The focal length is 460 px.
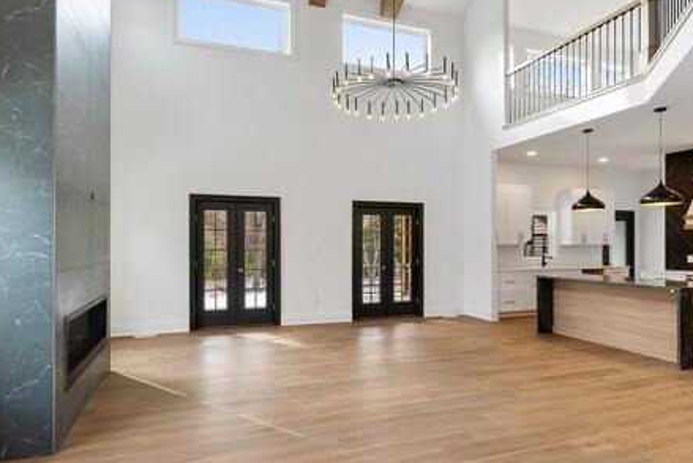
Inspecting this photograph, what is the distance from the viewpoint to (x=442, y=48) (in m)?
8.51

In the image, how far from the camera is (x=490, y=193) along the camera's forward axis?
309 inches

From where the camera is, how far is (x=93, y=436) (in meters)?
3.05

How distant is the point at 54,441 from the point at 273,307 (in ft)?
14.9

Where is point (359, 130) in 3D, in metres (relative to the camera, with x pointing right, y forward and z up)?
(0.21, 7.83, 1.70)

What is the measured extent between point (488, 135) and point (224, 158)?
4427 millimetres

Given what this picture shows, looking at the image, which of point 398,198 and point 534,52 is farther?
point 534,52

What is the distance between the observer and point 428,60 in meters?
8.41

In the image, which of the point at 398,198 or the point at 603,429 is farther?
the point at 398,198

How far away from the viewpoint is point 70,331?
11.1ft

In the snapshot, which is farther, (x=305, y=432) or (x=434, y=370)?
(x=434, y=370)

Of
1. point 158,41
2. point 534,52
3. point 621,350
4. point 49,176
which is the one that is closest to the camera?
point 49,176

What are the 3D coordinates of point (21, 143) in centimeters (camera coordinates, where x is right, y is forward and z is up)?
(-194, 272, 53)

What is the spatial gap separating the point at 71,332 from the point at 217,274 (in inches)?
140

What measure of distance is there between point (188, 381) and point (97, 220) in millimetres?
1713

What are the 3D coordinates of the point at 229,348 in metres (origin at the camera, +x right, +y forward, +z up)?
(-1.47, 5.69, -1.47)

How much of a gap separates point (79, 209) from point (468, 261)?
258 inches

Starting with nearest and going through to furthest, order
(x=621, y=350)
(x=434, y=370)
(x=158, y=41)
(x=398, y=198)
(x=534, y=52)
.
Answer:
1. (x=434, y=370)
2. (x=621, y=350)
3. (x=158, y=41)
4. (x=398, y=198)
5. (x=534, y=52)

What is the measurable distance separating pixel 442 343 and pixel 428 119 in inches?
166

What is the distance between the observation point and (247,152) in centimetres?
711

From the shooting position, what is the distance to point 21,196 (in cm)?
270

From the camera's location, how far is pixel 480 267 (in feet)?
26.5

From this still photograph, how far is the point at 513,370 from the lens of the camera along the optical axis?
473 cm
